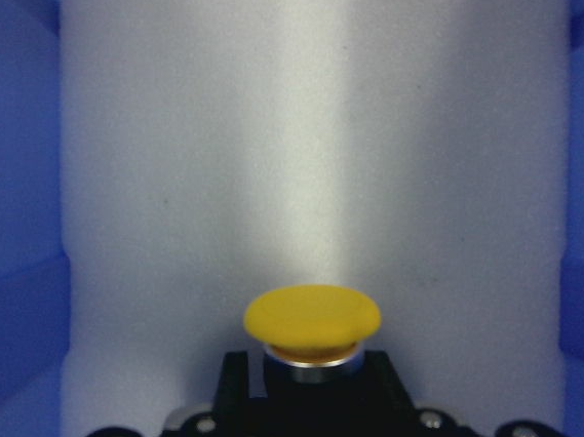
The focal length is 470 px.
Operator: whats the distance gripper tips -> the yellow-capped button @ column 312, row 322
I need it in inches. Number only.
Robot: 1.1
